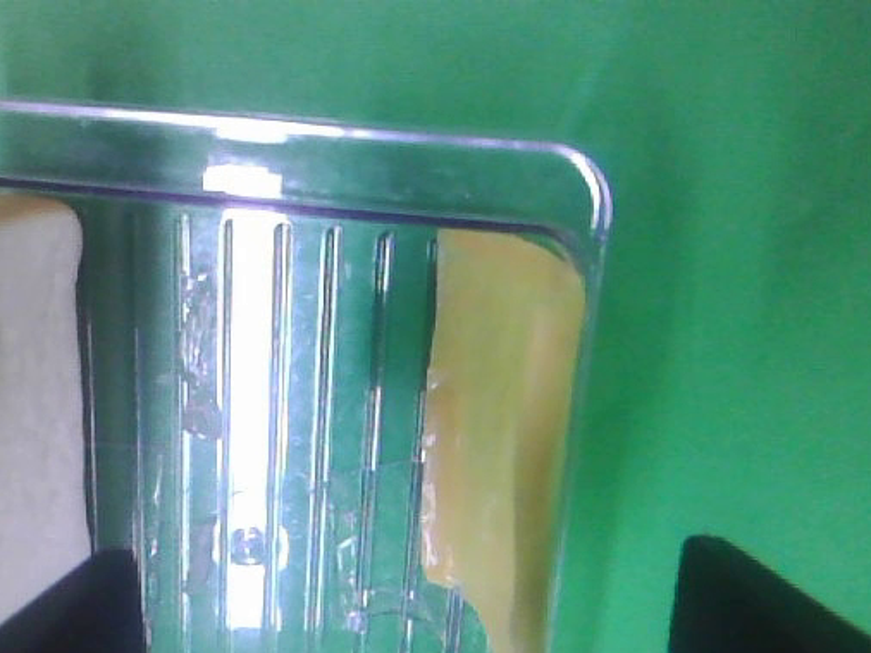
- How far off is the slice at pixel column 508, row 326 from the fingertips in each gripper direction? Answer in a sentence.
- Move 22 mm to the right, 24 mm up and 55 mm forward.
